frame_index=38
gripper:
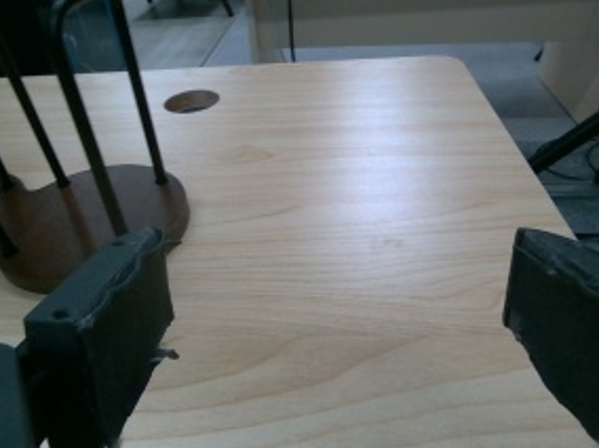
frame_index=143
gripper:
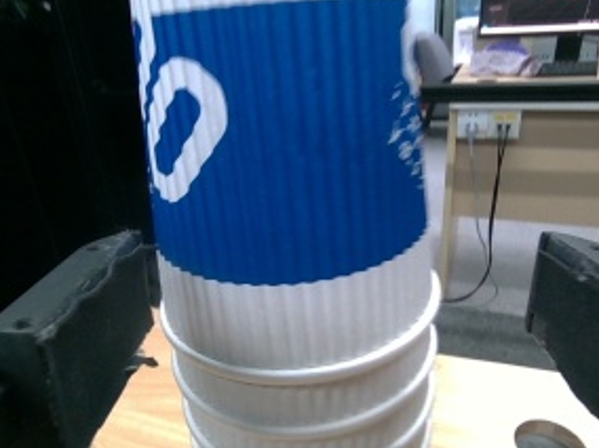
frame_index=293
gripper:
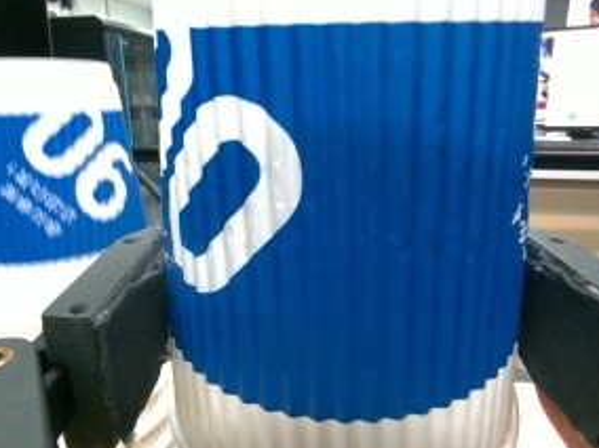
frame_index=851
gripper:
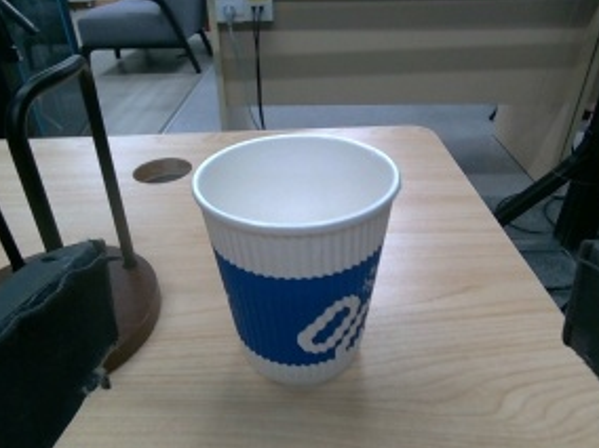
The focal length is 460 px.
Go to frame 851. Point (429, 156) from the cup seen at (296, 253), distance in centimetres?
28.7

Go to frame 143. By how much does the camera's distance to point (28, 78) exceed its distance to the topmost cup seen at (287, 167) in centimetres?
108.5

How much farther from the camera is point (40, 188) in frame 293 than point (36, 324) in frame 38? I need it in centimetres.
10.3

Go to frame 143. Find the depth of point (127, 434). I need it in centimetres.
38.5

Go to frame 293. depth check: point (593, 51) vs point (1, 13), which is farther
point (593, 51)

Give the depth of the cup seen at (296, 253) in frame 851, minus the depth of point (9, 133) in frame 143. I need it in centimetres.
-100.4

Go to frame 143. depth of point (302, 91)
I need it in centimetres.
8.6

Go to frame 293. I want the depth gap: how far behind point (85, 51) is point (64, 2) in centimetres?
306.5

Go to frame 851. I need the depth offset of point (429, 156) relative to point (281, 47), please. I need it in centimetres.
-103.5

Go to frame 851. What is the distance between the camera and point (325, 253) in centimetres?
15.6

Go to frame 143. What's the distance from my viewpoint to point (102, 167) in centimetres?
132.7

